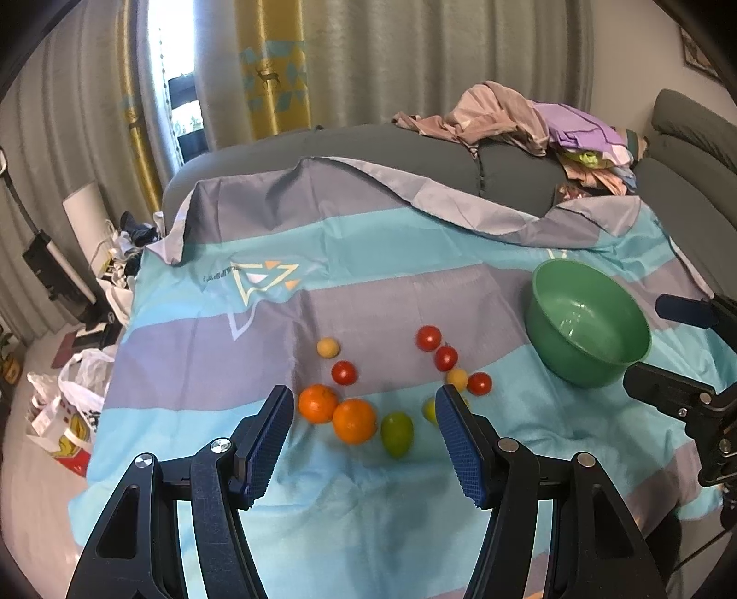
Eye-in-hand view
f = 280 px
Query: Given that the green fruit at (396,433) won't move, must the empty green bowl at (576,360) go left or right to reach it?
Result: left
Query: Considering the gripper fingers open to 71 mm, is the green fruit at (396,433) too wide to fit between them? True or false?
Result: False
